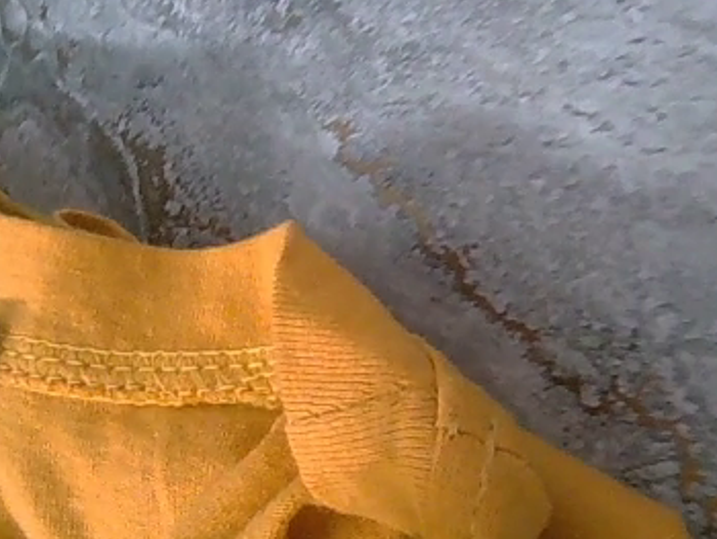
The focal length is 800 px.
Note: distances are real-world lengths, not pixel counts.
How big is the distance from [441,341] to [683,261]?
0.114 feet

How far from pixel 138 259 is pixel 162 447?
24 mm

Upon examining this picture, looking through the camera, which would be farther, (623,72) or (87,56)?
(87,56)

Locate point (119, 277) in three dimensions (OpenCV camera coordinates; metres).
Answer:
(-0.030, 0.001, 0.107)

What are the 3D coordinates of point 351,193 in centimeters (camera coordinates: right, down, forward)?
(-0.1, -1.1, 11.7)

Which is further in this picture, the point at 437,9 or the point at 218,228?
the point at 218,228

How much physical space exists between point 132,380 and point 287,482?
0.083 ft

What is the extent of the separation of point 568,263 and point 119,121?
100mm

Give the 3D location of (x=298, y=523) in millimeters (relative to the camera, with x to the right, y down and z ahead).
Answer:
(-7, 30, 94)

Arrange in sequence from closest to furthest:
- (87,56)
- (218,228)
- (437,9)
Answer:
(437,9) → (218,228) → (87,56)

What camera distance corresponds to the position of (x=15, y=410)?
11.2 centimetres

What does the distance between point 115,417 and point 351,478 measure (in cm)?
3.8

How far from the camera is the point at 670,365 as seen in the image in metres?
0.08

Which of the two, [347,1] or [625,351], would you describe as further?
[347,1]

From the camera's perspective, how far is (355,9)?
11.6 cm

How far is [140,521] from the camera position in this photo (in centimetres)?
10.4

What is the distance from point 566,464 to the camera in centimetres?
8.5

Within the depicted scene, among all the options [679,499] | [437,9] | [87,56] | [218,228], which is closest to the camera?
[679,499]

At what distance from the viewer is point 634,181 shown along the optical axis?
87 millimetres

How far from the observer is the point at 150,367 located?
0.10 meters

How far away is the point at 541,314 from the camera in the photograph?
0.10 meters

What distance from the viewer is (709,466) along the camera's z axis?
8.1cm
